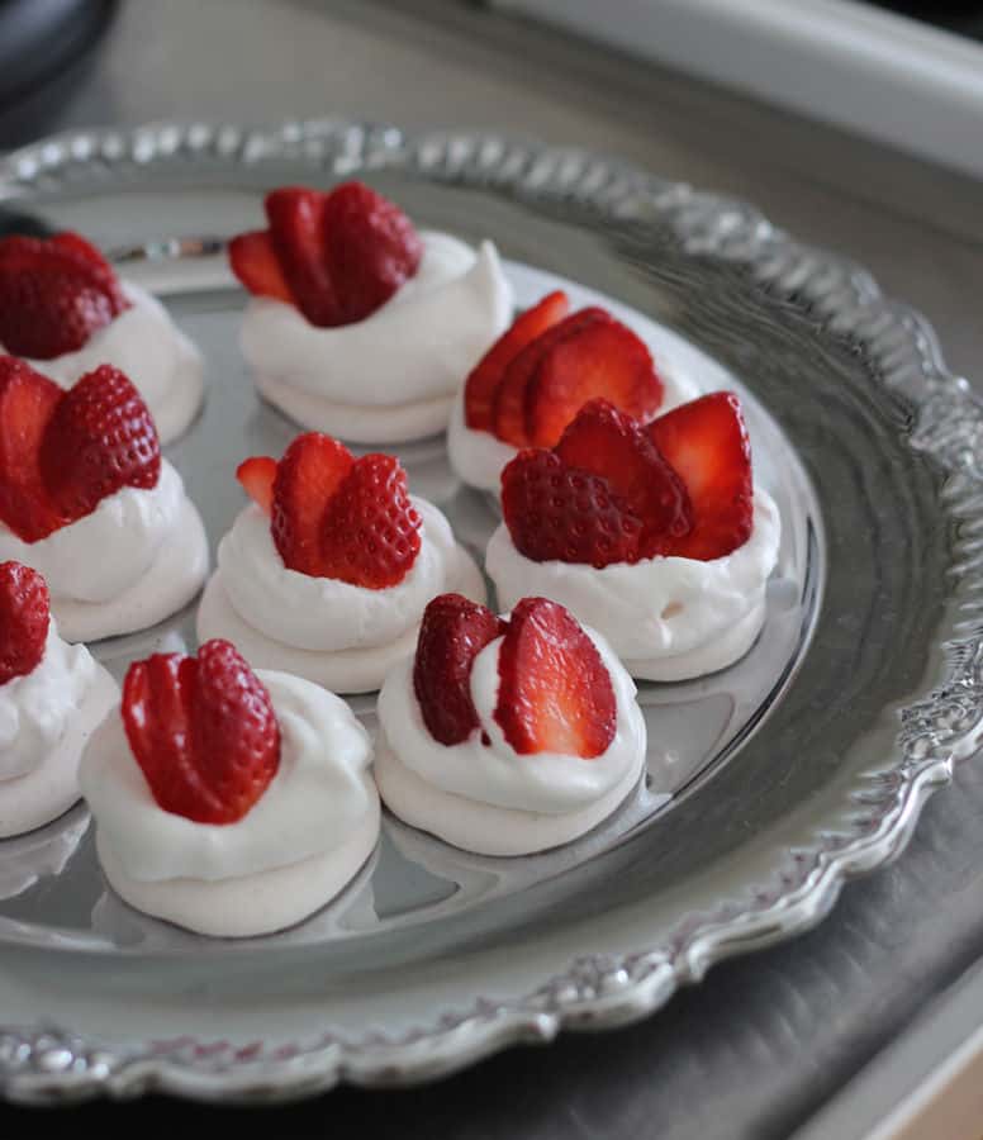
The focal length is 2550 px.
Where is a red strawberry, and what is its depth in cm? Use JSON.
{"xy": [202, 732], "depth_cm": 50.0}
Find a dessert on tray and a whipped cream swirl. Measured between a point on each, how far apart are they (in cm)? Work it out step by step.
Dessert on tray: pixel (229, 793), depth ≈ 50.3 cm
Whipped cream swirl: pixel (269, 826), depth ≈ 50.7 cm
Gap in the image plane ≈ 1.0 cm
Depth gap = 50.7 - 50.3 = 0.4 cm
Straight-line distance = sqrt(gap in the image plane^2 + depth gap^2) = sqrt(1.0^2 + 0.4^2) = 1.1 cm
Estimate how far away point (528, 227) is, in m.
0.710
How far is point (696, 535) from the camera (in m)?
0.571
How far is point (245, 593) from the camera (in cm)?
57.3
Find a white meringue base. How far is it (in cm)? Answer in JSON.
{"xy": [322, 663], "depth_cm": 57.3}
